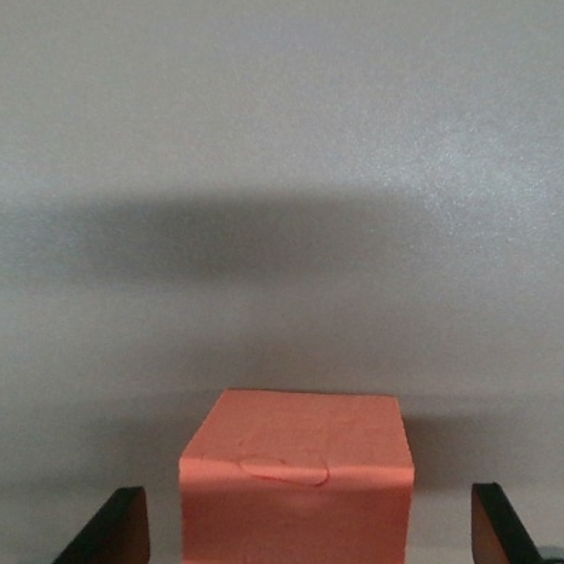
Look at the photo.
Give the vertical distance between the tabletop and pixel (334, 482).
2.3 in

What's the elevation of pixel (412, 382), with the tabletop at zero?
0.0 in

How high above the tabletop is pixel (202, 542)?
2.3 in

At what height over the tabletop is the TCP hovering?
1.7 in

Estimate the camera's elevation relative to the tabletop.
7.7 in

